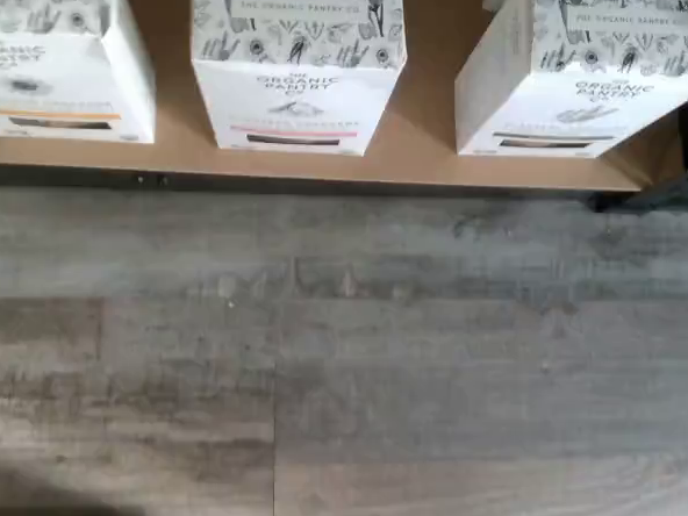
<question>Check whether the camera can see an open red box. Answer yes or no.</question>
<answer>No</answer>
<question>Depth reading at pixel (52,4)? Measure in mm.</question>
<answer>388 millimeters</answer>
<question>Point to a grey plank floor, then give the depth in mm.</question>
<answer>(343,364), 625 millimeters</answer>
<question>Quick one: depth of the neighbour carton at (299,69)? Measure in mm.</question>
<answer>403 millimeters</answer>
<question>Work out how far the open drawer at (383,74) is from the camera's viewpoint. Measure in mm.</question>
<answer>No open drawer in view, so I can't say.</answer>
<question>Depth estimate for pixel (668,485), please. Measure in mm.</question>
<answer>640 millimeters</answer>
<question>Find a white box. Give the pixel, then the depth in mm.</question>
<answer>(582,73), 416 millimeters</answer>
